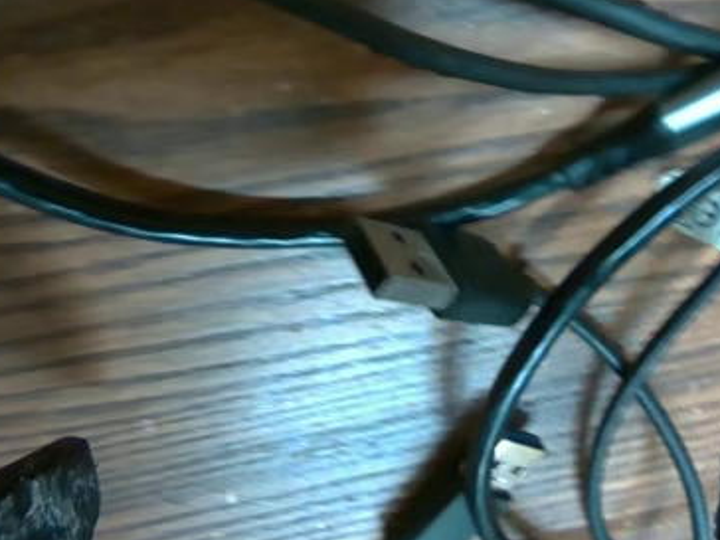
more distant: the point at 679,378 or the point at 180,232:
the point at 679,378
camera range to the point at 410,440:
12.5 cm
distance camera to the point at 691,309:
11.3 cm
